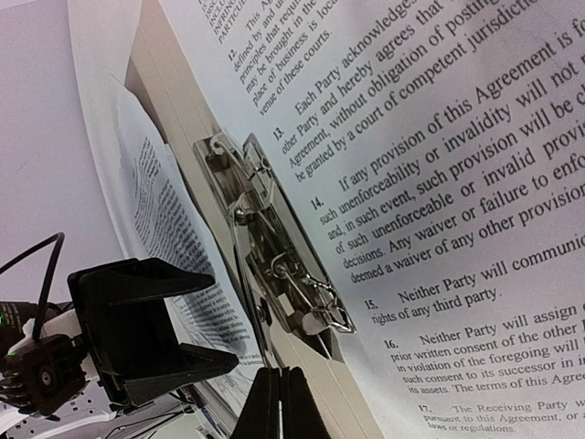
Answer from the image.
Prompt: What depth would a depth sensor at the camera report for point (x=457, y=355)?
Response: Approximately 0.065 m.

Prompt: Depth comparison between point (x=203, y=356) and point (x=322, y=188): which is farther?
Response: I think point (x=203, y=356).

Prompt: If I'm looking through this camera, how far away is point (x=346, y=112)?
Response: 0.067 m, roughly.

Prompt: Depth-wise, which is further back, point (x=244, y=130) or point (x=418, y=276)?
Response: Farther: point (x=244, y=130)

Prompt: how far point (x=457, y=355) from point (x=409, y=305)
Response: Roughly 0.019 m in a straight line.

